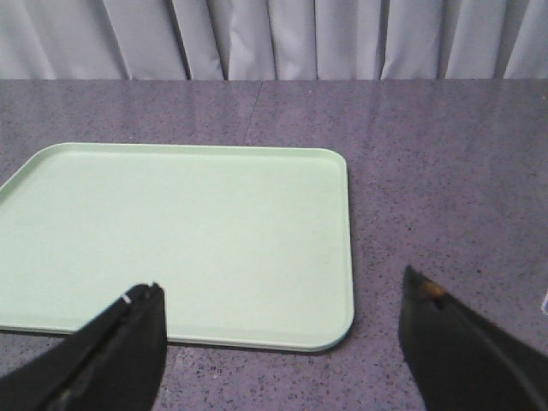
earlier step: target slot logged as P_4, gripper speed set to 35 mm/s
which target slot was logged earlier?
The target slot logged was P_4.
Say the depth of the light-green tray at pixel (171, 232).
403 mm
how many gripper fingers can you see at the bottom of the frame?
There are two gripper fingers.
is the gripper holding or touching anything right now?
No, nothing.
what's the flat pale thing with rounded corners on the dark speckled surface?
It's a shallow, empty tray.
